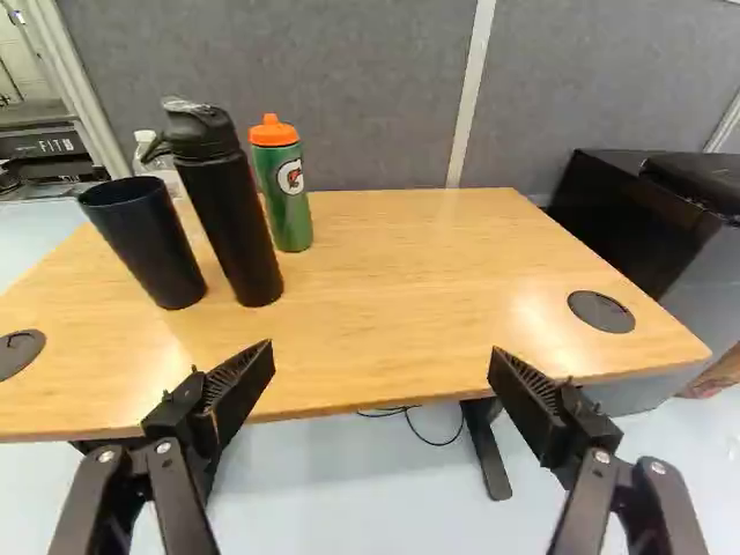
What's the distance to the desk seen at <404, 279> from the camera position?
approx. 0.475 m
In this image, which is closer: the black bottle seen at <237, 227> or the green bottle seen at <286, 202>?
the black bottle
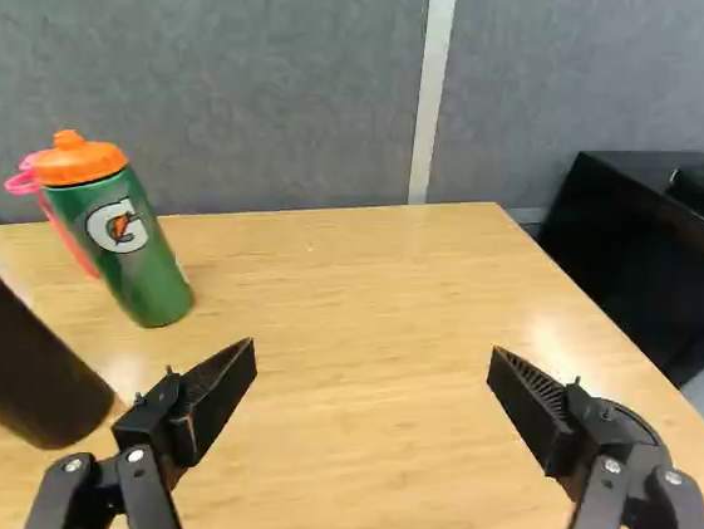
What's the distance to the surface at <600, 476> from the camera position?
approx. 0.088 m
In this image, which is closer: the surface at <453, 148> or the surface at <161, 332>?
the surface at <161, 332>
